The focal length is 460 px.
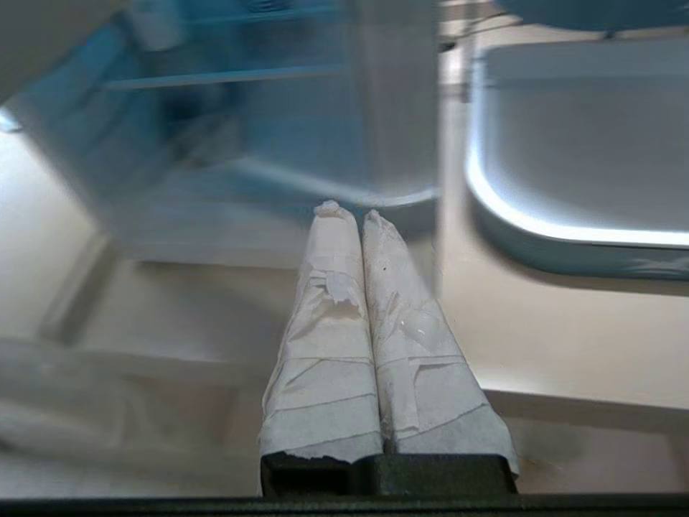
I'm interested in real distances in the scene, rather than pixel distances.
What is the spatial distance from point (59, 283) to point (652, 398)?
642 millimetres

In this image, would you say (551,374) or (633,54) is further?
(633,54)

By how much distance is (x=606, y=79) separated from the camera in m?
0.666

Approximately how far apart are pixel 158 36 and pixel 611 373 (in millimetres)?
575

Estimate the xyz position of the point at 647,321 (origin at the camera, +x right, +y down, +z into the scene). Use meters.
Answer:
(0.284, 0.059, 0.451)

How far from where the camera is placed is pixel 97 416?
3.127ft

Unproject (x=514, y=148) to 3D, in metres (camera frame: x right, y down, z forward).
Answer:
(0.219, -0.142, 0.617)

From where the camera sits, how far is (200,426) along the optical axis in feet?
2.898

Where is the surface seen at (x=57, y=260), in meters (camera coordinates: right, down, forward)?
(-0.389, 0.002, 0.608)

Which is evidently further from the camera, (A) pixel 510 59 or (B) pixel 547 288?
(A) pixel 510 59

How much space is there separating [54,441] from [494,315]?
0.988 m

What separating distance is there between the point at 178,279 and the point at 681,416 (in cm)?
51.9

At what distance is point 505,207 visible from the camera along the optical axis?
0.508m

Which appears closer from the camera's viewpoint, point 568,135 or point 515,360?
point 515,360

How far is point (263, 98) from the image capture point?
1.994 feet

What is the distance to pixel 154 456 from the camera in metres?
0.923

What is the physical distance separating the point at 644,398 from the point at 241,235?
420 millimetres

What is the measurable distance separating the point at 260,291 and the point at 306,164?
0.552 ft

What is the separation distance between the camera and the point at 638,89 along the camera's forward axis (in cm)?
65.4

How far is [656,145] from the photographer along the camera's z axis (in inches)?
23.35

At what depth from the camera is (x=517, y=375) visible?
43.5 cm
